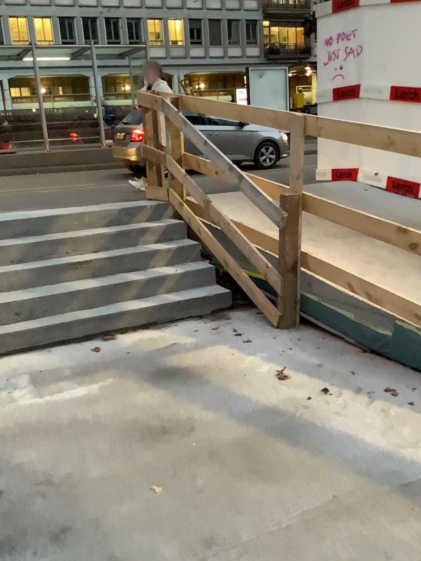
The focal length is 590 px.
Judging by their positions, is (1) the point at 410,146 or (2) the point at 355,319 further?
(2) the point at 355,319

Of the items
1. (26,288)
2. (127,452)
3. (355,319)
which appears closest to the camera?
(127,452)

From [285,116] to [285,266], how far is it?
3.45 ft

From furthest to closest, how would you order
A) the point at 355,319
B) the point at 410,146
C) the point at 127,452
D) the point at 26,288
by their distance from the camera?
the point at 26,288 → the point at 355,319 → the point at 410,146 → the point at 127,452

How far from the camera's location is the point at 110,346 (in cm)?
433

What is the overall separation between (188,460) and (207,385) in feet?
2.97

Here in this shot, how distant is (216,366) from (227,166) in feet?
5.52

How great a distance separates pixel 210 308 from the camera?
16.0 ft

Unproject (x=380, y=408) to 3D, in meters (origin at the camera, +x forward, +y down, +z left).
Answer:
(3.05, 0.66, -0.88)

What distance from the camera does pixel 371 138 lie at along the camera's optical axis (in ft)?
11.1

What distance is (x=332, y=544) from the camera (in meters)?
2.03

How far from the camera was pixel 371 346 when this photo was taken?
3.83 m

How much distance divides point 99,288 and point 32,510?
2.62 metres

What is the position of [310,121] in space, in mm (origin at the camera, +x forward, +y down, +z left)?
(3890, -1039, -655)

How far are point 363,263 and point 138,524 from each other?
273cm

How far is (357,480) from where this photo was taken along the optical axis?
2.41m

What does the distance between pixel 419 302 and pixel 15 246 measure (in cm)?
328

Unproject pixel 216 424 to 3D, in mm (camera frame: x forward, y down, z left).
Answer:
(3031, 746, -29)

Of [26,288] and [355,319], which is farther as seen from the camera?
[26,288]

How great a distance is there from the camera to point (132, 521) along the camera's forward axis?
7.39 feet

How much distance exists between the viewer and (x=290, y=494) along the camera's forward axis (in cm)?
235

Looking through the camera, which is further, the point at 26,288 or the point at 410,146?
the point at 26,288

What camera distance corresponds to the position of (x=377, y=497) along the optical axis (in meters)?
2.29
